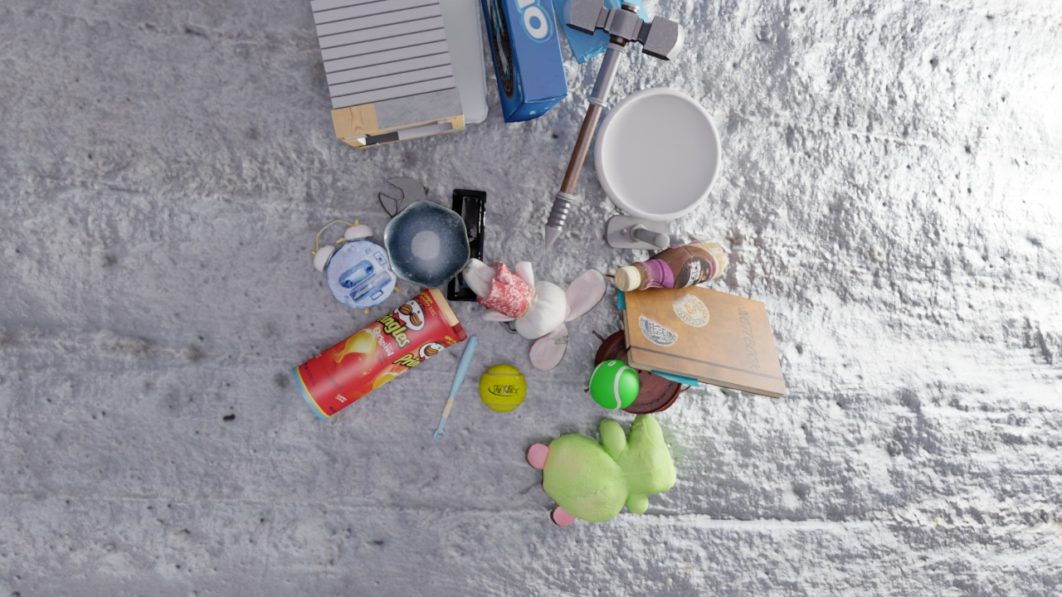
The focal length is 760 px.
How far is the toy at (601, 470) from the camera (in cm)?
106.5
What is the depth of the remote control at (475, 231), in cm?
101.6
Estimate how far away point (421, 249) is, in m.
0.957
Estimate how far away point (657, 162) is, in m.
1.011
